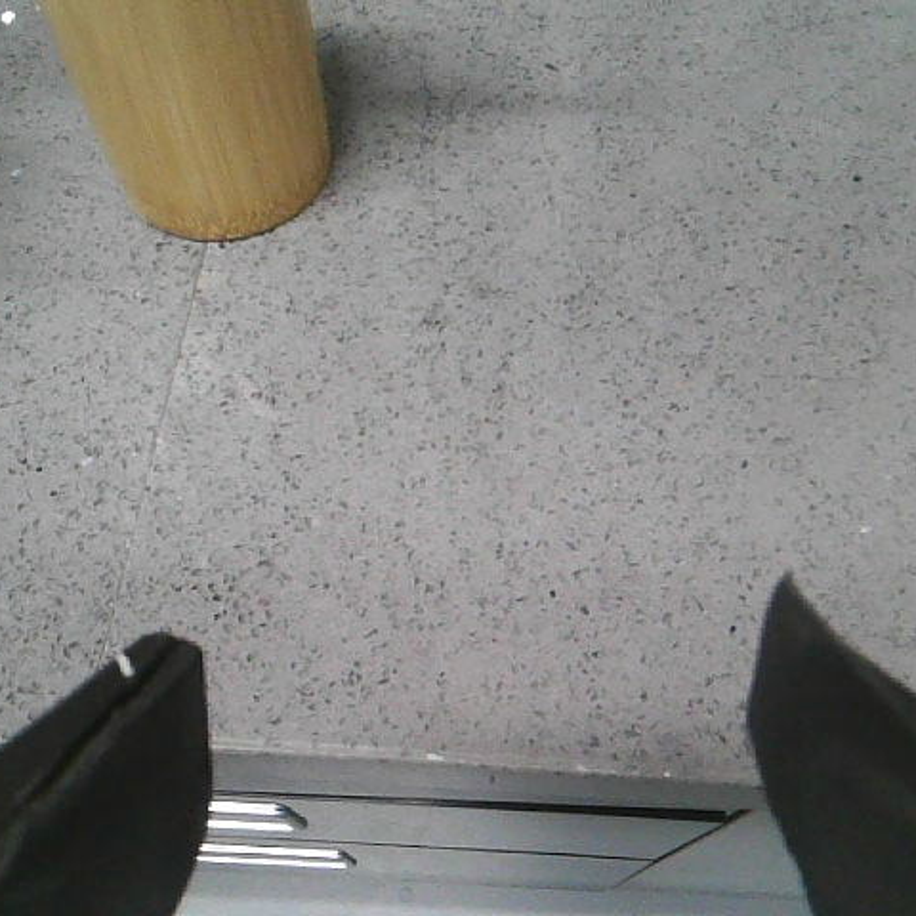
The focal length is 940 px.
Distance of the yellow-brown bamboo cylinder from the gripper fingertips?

~9.0 inches

